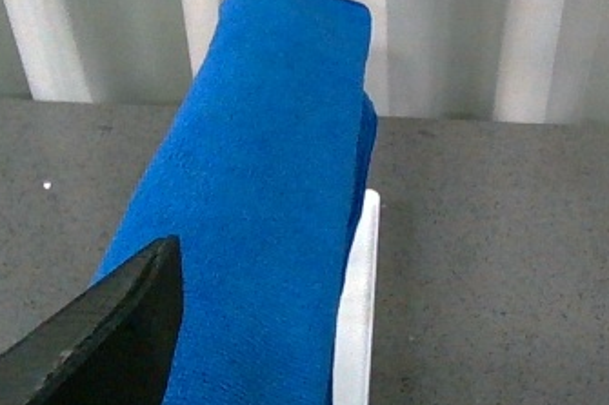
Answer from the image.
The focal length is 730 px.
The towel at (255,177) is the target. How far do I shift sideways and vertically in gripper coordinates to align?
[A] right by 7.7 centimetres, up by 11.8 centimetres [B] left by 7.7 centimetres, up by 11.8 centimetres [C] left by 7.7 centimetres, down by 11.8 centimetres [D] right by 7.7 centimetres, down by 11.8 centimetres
[C]
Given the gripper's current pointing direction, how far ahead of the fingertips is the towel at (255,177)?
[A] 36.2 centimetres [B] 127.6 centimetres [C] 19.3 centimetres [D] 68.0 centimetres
[C]
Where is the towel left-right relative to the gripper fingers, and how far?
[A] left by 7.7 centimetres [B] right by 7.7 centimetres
[A]
